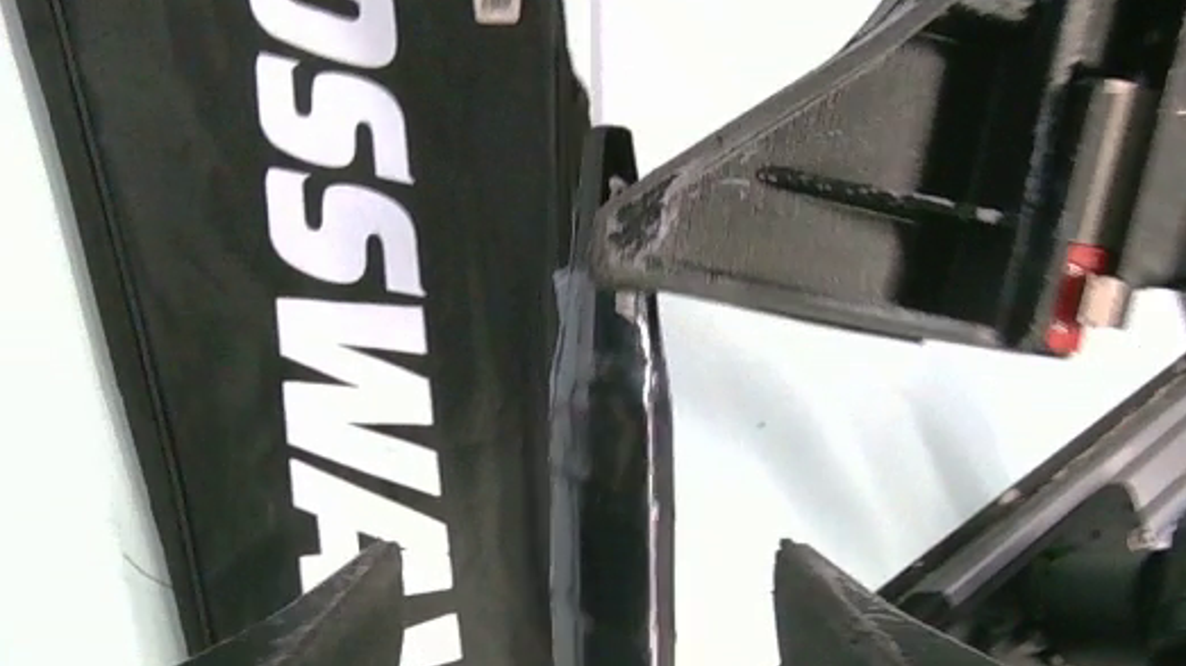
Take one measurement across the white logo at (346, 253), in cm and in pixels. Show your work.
Actual span ~ 4.6 cm
Edges: (283, 260), (416, 247)
Span in pixels = sqrt((416 - 283)**2 + (260 - 247)**2) = 134 px
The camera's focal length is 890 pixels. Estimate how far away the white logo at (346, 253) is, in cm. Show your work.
Distance from the camera = focal length * actual span / span in pixels = 890 * 4.6 / 134 = 30.6 cm
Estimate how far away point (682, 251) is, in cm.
17.2
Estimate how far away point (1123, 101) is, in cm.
15.7
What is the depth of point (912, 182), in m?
0.176
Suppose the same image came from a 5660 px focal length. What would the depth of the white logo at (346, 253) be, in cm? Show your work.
Distance from the camera = focal length * actual span / span in pixels = 5660 * 4.6 / 134 = 194.3 cm
